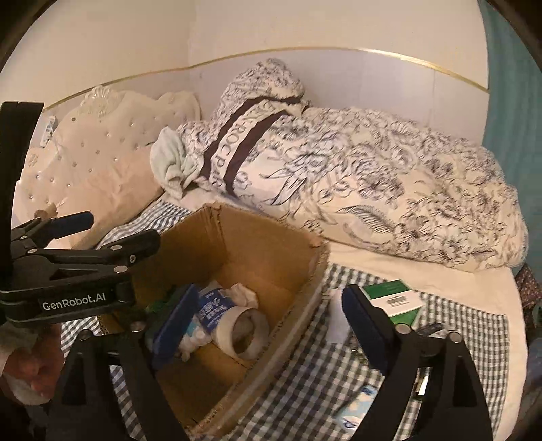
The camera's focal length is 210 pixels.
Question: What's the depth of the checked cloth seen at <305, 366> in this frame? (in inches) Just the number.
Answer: 10.6

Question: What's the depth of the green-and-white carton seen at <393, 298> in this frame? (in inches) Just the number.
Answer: 10.2

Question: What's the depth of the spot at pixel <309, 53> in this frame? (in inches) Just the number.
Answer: 33.2

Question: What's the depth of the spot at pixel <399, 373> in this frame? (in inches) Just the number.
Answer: 1.9

